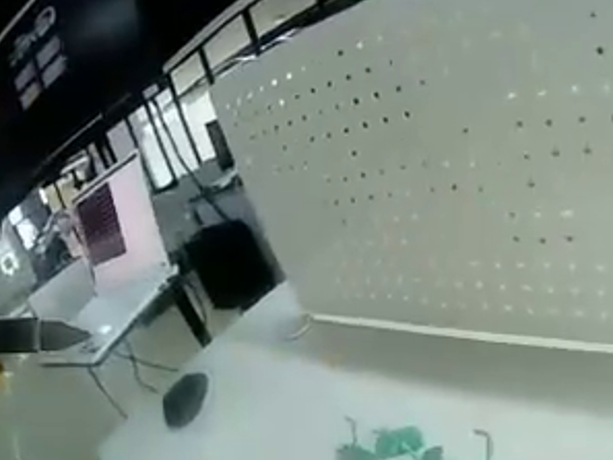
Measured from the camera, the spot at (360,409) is 42.6 cm away.
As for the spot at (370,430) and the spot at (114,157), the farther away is the spot at (114,157).
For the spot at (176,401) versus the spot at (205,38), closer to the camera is the spot at (176,401).
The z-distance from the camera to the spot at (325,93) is 43.8 cm.
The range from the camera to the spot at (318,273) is 59.2 cm.
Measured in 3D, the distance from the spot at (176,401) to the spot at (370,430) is 31.5 cm.
